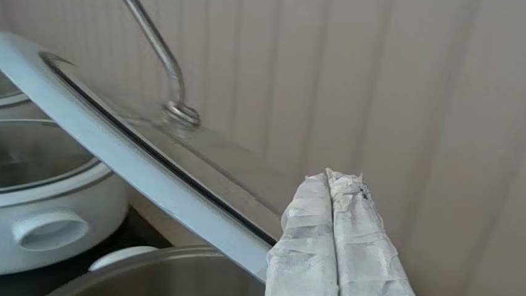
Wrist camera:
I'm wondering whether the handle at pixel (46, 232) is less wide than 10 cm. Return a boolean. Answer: True
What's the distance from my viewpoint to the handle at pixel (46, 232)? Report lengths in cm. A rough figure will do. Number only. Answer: 51
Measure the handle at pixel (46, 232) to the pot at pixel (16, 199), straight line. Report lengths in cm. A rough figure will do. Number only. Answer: 6
